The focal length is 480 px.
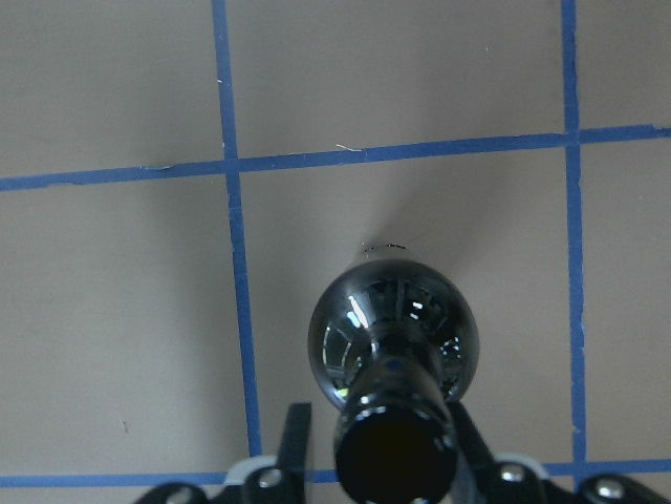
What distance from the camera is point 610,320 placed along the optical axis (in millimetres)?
343

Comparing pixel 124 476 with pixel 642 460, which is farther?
pixel 124 476

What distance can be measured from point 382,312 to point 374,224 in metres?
0.17

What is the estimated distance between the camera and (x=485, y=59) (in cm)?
33.4

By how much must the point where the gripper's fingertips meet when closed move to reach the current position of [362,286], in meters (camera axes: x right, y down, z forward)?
(-0.002, -0.045, 0.040)

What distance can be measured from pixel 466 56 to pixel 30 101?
1.055ft

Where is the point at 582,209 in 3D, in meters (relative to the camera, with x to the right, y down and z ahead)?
(0.168, -0.028, 0.338)

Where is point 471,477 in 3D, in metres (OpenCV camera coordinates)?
(0.029, 0.052, 0.110)

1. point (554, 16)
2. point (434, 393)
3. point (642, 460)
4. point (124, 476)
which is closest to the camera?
point (434, 393)

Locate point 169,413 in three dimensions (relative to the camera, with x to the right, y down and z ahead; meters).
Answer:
(-0.134, 0.127, 0.376)

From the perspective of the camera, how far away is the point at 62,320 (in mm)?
376

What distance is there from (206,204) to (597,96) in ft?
0.94

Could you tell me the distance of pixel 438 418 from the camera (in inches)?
4.42

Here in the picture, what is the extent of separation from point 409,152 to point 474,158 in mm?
46

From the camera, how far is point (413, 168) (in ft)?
1.13

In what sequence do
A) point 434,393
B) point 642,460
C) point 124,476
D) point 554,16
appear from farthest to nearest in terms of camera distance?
point 124,476 → point 642,460 → point 554,16 → point 434,393

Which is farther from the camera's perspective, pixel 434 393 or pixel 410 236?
pixel 410 236

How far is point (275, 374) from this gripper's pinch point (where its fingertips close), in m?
0.22

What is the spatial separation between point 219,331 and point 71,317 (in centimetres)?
11.8

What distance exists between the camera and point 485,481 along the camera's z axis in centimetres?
10.9

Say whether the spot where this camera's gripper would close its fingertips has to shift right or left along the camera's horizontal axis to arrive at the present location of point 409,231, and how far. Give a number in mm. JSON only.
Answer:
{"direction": "right", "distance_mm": 38}

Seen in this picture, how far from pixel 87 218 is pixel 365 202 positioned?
0.692 ft

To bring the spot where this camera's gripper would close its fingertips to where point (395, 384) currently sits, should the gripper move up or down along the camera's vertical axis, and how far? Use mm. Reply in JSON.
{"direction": "up", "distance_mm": 26}

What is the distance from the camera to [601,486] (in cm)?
10.4

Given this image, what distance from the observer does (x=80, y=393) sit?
380 mm

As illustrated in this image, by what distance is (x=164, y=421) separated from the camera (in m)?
0.38
